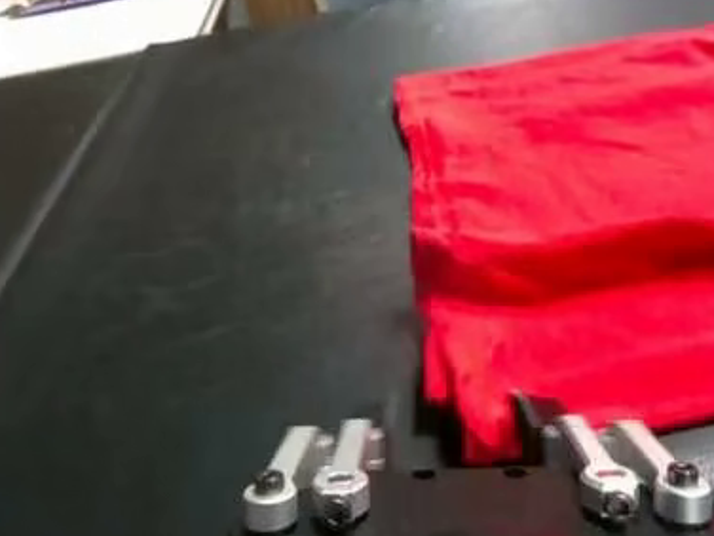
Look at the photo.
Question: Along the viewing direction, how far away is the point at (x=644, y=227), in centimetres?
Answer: Depth: 26.6 cm.

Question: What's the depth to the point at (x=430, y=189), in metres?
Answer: Approximately 0.357 m.

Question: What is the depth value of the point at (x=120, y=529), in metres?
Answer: I'd say 0.253 m.

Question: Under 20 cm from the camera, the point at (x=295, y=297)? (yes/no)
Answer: no

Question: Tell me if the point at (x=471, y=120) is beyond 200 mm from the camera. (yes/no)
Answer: yes

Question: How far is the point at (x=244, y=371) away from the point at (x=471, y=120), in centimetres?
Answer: Around 22.1 cm.

